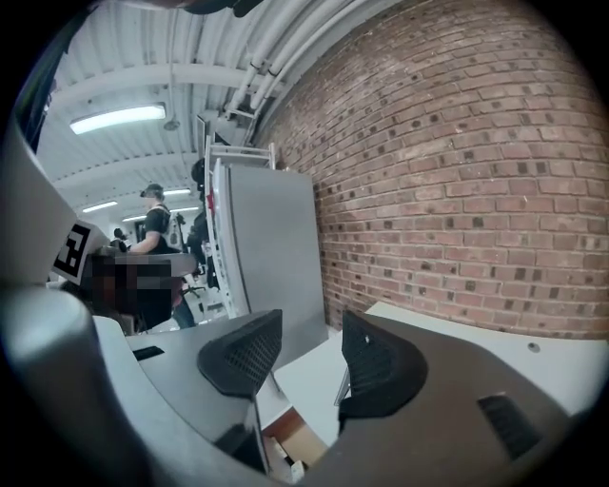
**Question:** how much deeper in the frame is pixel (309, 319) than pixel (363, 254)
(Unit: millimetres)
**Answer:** About 150 mm

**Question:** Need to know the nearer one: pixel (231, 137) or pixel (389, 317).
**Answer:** Pixel (389, 317)

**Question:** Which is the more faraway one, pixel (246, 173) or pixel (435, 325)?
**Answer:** Pixel (246, 173)

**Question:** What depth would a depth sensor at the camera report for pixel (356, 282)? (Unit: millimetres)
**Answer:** About 788 mm

